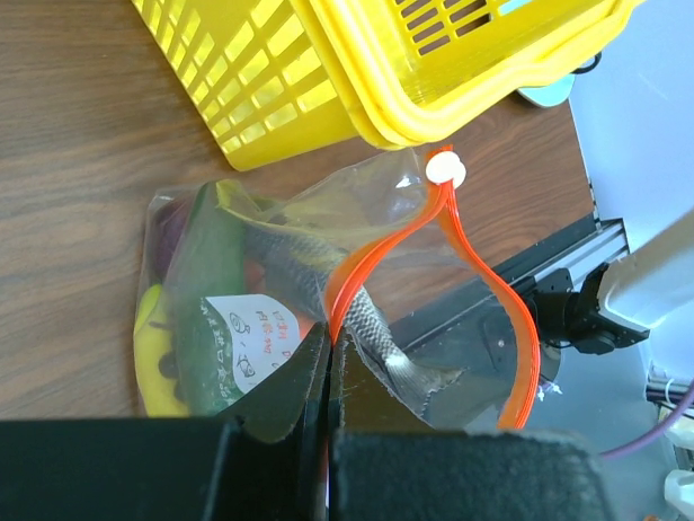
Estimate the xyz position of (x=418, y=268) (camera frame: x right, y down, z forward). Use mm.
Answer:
(79, 9, 482)

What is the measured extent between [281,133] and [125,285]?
16.9cm

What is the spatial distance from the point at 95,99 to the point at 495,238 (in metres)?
0.449

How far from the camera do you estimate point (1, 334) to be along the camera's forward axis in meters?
0.287

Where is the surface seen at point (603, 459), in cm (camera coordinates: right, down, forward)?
(39.0, 30.3, 65.0)

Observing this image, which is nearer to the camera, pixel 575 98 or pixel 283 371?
pixel 283 371

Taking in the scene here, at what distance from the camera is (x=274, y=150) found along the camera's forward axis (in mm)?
289

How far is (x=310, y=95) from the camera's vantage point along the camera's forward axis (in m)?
0.211

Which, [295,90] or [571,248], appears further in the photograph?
[571,248]

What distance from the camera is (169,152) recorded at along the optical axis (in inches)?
13.73

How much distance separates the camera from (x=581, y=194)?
0.680 metres

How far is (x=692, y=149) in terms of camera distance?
610mm

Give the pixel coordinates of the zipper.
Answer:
(380, 255)

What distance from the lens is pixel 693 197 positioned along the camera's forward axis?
0.631 metres

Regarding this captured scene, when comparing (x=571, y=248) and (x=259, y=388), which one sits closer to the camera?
(x=259, y=388)

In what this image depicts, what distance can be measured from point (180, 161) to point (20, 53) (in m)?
0.120

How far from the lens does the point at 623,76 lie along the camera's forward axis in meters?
0.646

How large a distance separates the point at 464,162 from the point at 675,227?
0.243 m
